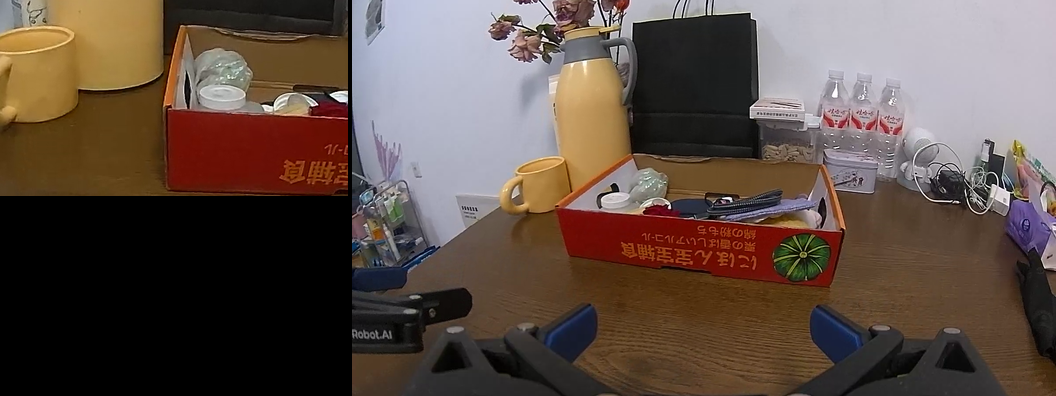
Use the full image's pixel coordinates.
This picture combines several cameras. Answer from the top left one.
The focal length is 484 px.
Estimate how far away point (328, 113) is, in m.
0.356
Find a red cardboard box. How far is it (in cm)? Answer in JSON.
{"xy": [339, 164], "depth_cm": 35.6}
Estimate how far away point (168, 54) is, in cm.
65.8
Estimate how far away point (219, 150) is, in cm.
35.3
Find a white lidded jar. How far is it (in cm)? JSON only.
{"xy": [222, 97], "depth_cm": 40.8}
